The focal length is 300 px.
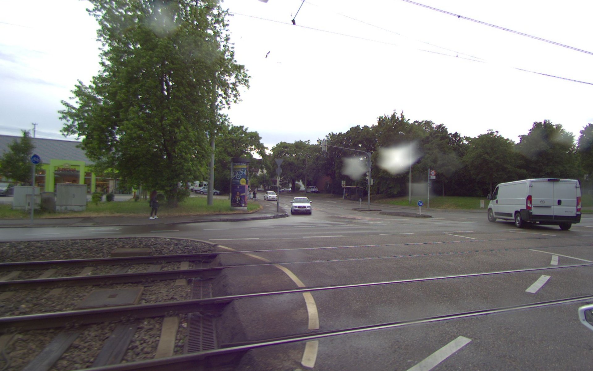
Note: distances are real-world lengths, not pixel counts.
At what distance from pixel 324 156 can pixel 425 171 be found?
87.5 feet

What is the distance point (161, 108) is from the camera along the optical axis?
15814 millimetres

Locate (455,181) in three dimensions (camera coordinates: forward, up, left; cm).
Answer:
(4403, 94, -2262)

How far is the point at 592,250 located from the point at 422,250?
4737 mm

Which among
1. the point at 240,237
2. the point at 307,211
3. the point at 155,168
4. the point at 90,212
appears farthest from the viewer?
the point at 307,211

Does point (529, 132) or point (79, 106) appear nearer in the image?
point (79, 106)

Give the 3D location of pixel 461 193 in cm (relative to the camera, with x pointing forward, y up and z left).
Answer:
(4472, -77, -2394)

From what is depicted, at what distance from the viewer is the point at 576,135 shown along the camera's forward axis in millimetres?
46263

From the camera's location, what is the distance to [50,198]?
17073 mm

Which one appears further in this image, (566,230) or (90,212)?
(90,212)

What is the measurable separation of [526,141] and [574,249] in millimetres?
35962

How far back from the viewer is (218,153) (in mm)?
56994

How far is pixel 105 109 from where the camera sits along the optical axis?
15694 mm

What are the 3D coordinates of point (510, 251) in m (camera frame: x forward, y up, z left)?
(7.87, -1.58, -5.47)

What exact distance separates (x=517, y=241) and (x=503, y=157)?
31686 millimetres

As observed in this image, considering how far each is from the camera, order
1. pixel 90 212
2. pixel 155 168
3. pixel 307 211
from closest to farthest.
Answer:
1. pixel 90 212
2. pixel 155 168
3. pixel 307 211

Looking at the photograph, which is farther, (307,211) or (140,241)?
(307,211)

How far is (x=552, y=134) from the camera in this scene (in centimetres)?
3519

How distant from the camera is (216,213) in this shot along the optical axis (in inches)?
787

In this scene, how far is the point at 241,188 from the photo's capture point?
937 inches

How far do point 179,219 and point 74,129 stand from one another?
7.33 meters

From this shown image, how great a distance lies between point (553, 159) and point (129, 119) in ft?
143

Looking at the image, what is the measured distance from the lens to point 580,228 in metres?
13.4
